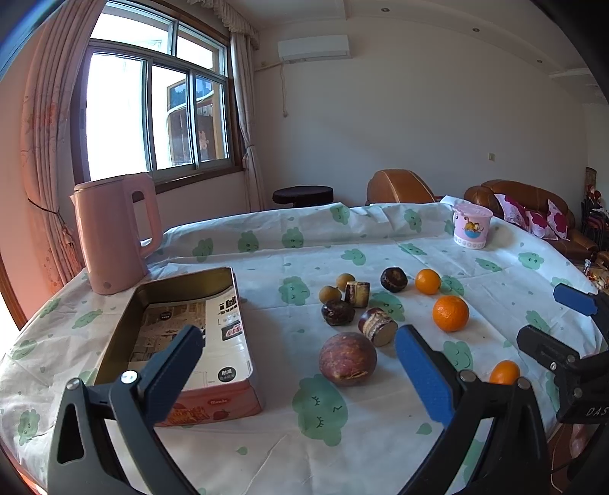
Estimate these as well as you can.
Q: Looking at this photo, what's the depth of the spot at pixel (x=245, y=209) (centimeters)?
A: Approximately 240.5 cm
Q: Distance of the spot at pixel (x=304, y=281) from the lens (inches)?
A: Approximately 13.8 in
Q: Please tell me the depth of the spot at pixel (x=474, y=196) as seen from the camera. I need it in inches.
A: Approximately 75.1 in
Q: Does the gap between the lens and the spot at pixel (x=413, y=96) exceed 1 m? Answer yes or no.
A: Yes
